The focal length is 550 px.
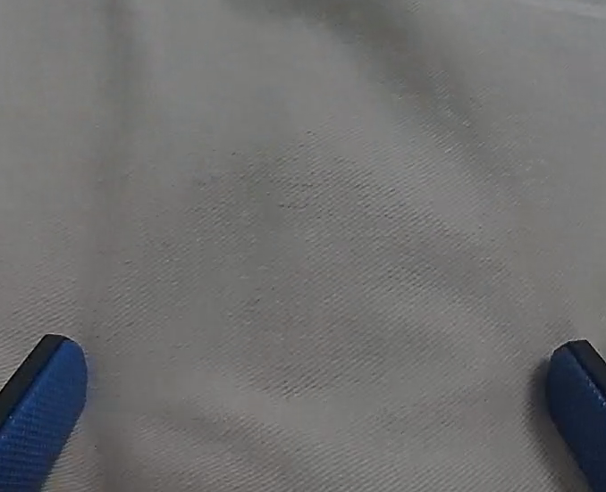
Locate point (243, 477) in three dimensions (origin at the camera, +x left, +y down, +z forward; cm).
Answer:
(1.0, 4.0, 8.9)

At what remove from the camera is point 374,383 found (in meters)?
0.10

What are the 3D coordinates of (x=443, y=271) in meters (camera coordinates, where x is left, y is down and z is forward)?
(-0.030, 0.006, 0.115)

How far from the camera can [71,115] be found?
13.1 centimetres

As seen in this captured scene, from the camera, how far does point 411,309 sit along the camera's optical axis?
0.11 m

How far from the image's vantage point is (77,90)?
13.5 cm

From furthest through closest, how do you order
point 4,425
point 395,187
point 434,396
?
point 395,187, point 434,396, point 4,425

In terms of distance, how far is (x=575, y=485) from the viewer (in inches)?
3.48

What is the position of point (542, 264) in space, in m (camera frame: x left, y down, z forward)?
(-0.053, 0.005, 0.114)

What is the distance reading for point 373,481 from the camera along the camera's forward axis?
8.9 cm

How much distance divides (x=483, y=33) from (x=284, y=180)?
0.07 metres

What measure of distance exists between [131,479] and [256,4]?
0.13 meters

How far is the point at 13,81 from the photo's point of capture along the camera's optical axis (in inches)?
5.32

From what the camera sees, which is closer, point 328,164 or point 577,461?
point 577,461

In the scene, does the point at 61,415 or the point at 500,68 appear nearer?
the point at 61,415

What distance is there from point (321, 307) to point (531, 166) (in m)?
0.06

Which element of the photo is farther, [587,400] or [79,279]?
[79,279]

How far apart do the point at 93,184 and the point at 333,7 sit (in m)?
0.08

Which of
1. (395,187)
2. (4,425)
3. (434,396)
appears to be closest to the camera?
(4,425)

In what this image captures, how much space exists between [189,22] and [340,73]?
47 millimetres

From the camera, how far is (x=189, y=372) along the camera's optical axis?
3.98 inches

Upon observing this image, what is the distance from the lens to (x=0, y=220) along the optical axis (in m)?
0.12

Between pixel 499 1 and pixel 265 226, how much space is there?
0.335 feet
